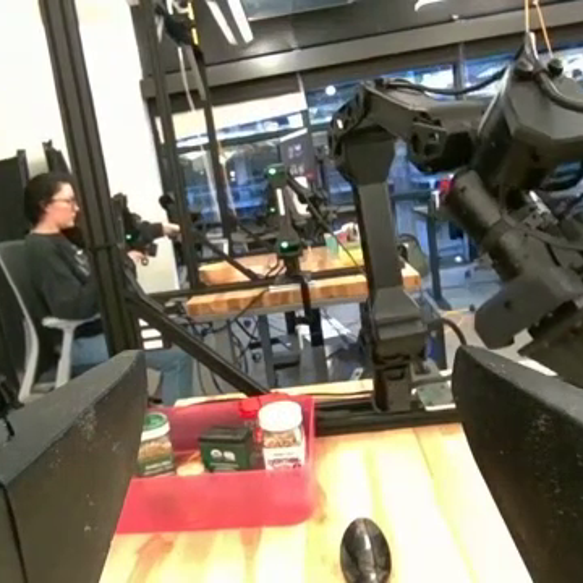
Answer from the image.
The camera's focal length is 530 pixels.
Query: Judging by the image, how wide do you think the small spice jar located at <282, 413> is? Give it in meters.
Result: 0.042
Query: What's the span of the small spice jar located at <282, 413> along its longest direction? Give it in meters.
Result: 0.068
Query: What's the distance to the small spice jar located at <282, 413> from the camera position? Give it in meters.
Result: 0.561
